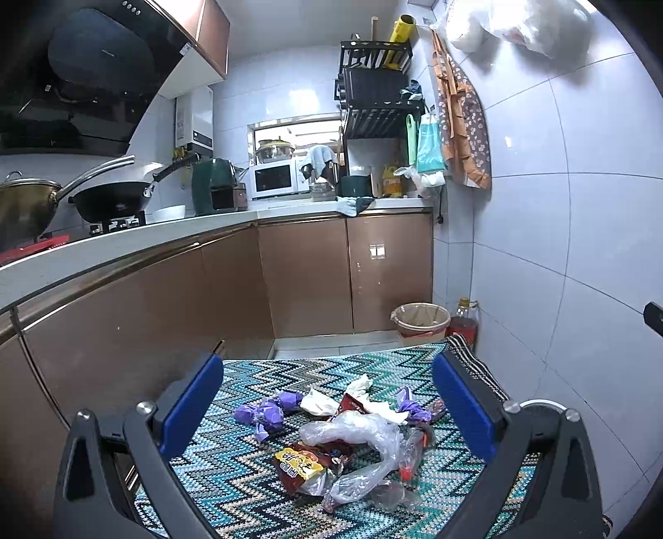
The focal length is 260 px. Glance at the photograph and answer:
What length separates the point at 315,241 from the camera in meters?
1.25

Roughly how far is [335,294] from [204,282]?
76.9 cm

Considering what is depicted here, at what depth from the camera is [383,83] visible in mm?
1075

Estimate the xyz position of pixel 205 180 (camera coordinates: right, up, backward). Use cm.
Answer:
(-63.3, 51.1, -113.7)

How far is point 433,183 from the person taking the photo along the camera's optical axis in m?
0.94

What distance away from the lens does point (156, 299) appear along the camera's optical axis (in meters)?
0.44

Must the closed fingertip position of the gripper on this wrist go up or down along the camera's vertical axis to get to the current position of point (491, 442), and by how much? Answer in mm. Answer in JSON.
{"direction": "down", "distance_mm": 17}

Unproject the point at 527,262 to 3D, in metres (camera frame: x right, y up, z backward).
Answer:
(0.698, 0.059, -0.689)

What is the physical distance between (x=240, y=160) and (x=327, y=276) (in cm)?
111.8

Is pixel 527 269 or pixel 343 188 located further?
pixel 343 188

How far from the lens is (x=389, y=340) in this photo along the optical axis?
1356 mm

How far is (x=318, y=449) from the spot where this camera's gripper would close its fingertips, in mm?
233

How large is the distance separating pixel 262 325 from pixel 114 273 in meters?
0.91

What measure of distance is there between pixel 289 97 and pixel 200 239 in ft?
4.96

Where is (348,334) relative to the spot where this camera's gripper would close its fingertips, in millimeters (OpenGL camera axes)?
(112, -272, -1274)

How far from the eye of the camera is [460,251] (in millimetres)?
1086

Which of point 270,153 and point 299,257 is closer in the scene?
point 299,257

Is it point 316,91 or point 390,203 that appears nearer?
point 390,203

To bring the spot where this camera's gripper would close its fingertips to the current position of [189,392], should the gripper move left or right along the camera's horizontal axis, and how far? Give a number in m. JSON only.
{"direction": "left", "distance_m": 0.052}

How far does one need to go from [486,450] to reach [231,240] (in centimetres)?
94.7

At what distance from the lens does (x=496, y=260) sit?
35.07 inches

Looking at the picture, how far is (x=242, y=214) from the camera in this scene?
996mm

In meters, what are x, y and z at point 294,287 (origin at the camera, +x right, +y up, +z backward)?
(-0.176, -0.042, -1.322)

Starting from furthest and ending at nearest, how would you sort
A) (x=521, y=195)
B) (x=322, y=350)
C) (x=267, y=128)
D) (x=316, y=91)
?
(x=267, y=128), (x=316, y=91), (x=322, y=350), (x=521, y=195)

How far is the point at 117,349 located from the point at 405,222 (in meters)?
1.25

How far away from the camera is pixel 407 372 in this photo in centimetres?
46.5

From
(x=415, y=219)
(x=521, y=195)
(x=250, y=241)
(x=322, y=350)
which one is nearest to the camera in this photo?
(x=521, y=195)
